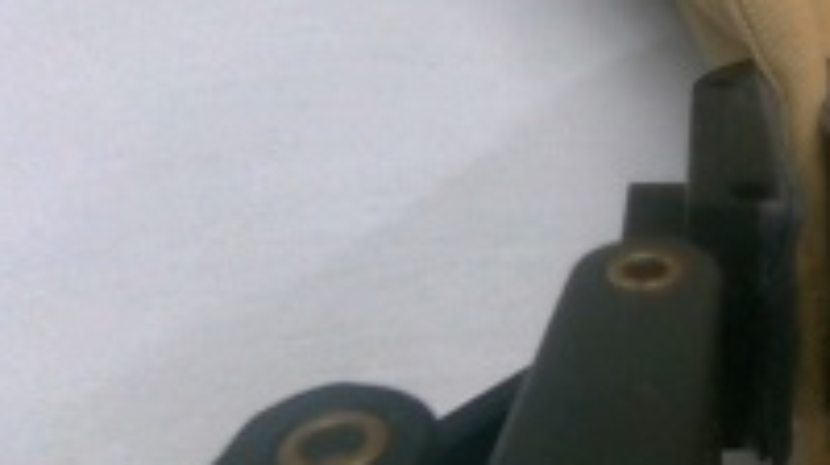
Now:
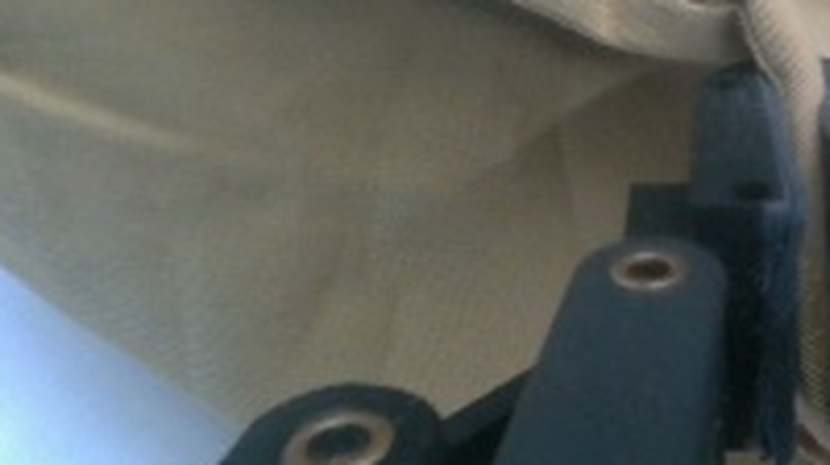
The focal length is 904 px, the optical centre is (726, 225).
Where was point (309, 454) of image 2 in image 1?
on the gripper
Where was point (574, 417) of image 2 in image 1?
on the gripper
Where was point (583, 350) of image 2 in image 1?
on the gripper
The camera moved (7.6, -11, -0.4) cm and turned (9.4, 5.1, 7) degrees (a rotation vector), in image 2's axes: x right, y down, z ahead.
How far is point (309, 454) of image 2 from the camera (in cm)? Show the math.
Same point in image 1: it moves with the camera, so can't triangulate
Estimated depth: about 6.4 cm
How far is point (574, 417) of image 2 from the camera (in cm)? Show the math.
Same point in image 1: it moves with the camera, so can't triangulate
Estimated depth: about 6.3 cm
